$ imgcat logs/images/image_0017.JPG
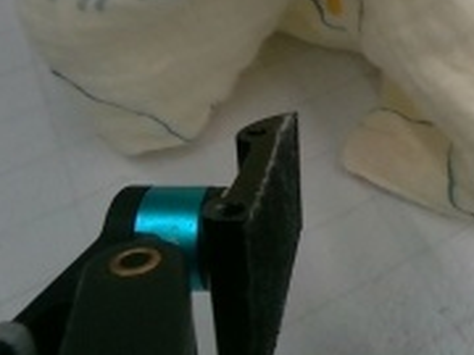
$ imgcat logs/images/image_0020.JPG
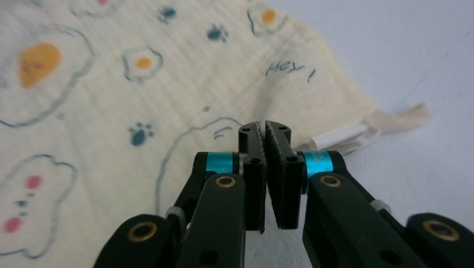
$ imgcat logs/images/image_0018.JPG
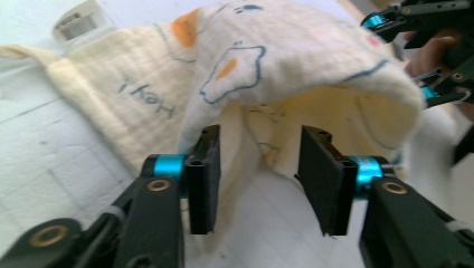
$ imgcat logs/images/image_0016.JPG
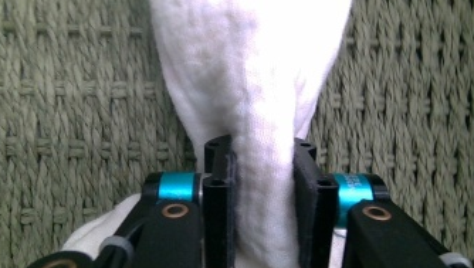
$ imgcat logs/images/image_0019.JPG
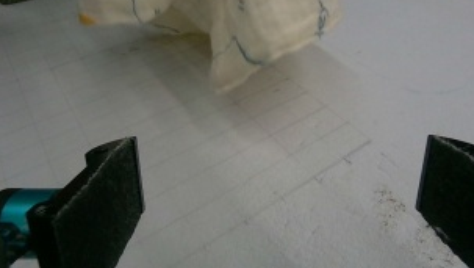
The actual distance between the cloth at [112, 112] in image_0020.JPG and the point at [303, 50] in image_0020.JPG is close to 12.9 cm.
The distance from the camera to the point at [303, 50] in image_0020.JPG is 15.5 cm.
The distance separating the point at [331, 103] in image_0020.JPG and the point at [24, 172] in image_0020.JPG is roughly 18.3 cm.
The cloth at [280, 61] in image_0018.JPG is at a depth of 7.9 cm.
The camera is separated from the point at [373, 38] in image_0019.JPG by 29.6 cm.
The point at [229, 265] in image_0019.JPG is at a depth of 15.6 cm.
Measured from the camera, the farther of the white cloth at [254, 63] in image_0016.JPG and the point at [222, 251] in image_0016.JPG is the white cloth at [254, 63] in image_0016.JPG.
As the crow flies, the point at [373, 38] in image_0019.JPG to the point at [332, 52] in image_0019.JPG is 4.6 cm.
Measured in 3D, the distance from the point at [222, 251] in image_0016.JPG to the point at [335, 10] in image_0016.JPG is 10.0 cm.
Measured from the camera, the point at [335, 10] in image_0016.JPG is 12.4 cm away.
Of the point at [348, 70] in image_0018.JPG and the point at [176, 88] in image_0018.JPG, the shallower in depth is the point at [348, 70] in image_0018.JPG.
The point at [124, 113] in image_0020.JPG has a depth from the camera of 15.4 cm.
